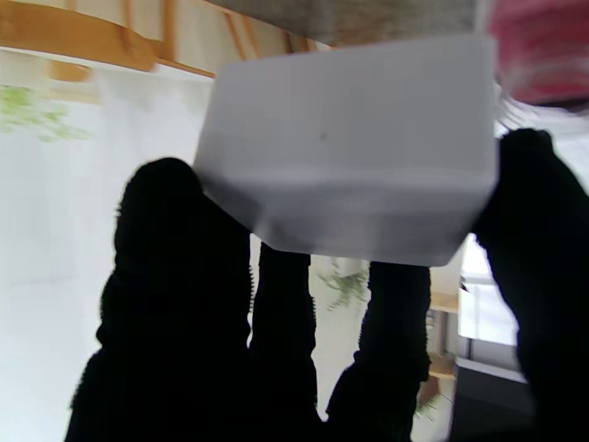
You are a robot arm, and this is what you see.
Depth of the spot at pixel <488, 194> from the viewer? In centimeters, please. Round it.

roughly 6 centimeters

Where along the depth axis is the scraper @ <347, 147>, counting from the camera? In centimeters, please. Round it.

roughly 7 centimeters

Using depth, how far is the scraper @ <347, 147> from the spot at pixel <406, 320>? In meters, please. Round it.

roughly 0.08 meters

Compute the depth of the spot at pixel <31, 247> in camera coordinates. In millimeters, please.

roughly 288 millimeters

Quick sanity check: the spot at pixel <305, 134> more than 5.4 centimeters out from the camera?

yes

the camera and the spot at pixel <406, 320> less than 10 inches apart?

yes

